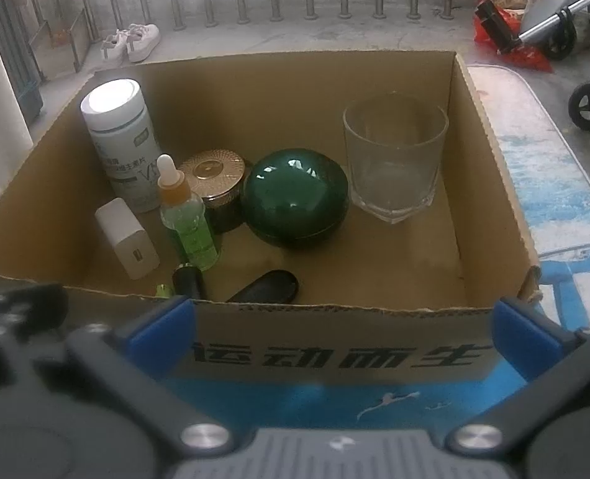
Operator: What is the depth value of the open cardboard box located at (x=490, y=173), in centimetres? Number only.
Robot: 25.1
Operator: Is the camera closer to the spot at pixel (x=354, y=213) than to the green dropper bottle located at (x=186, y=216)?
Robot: nope
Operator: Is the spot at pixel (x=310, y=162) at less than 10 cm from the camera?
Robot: nope
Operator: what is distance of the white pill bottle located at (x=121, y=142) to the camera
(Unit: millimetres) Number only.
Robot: 349
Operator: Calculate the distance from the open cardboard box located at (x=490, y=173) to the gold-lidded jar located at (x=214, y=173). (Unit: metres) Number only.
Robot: 0.212
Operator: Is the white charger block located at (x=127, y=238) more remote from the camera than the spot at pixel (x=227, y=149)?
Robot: nope
